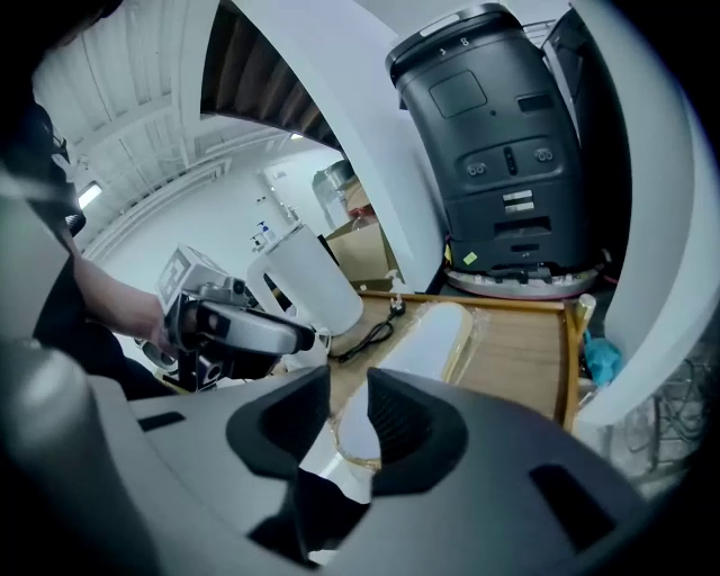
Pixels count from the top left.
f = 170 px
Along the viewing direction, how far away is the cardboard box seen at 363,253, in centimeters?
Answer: About 83.0cm.
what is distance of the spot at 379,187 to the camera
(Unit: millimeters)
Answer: About 578mm.
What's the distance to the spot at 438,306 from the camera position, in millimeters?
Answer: About 289mm.
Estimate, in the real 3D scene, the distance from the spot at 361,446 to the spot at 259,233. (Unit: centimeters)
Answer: About 99.4cm.
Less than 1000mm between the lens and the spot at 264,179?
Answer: No.
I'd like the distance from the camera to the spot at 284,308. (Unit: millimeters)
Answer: About 555mm.
